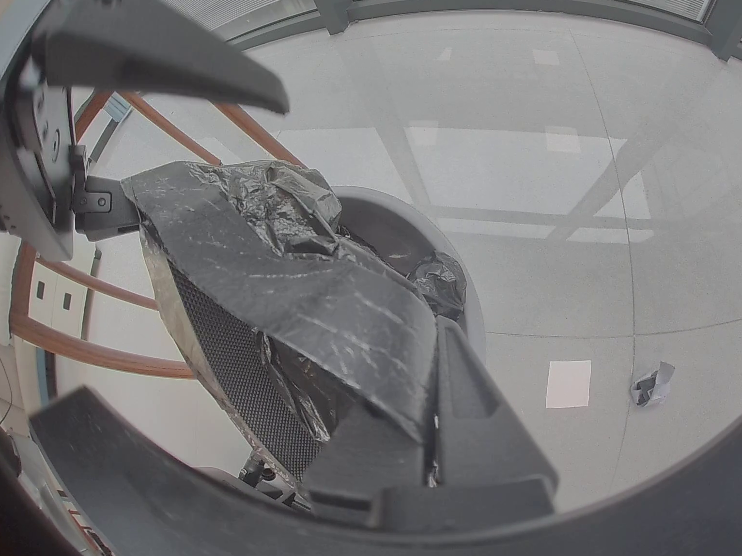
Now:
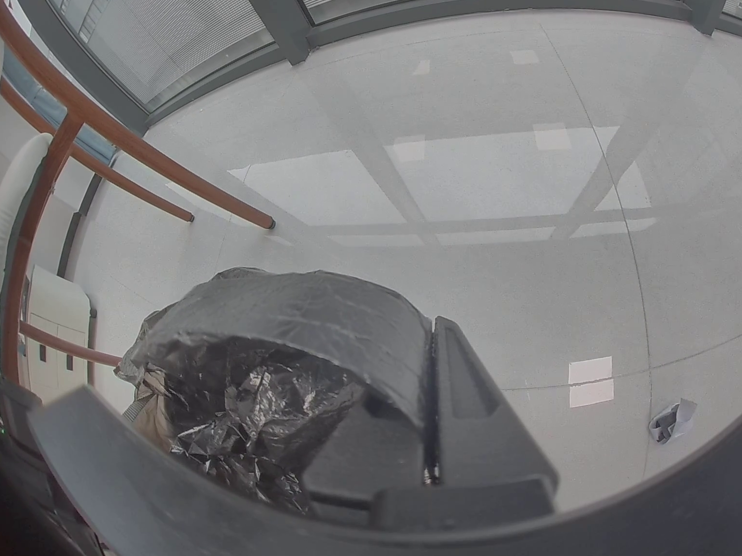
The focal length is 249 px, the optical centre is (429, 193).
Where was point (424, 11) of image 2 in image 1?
[463, 2]
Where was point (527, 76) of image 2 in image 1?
[551, 74]
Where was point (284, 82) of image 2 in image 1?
[320, 51]
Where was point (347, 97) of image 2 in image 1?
[387, 71]
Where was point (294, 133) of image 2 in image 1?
[334, 96]
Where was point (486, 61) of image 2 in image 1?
[516, 55]
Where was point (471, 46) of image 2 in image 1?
[504, 40]
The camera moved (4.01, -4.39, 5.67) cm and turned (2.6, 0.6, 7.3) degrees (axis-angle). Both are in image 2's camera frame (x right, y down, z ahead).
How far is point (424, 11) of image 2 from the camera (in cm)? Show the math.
In image 1: (463, 2)
Lens distortion: too large to triangulate
Depth: about 61.8 cm
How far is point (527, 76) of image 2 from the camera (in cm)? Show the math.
In image 1: (551, 74)
Lens distortion: too large to triangulate
Depth: about 44.8 cm
